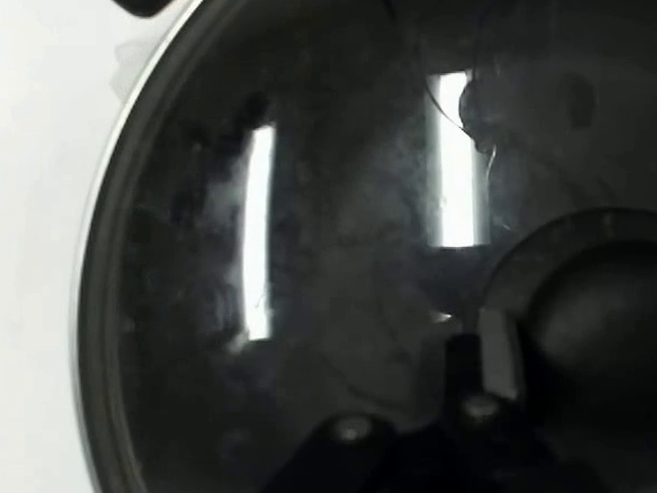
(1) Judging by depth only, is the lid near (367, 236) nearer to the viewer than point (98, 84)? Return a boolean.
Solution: true
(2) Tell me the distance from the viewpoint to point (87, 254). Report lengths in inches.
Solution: around 8.4 in
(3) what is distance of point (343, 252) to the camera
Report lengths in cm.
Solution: around 20.7 cm
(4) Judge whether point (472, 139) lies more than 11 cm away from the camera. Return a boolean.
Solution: true
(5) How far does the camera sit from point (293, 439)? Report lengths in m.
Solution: around 0.208 m
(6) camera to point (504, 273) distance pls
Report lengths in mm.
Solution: around 168 mm
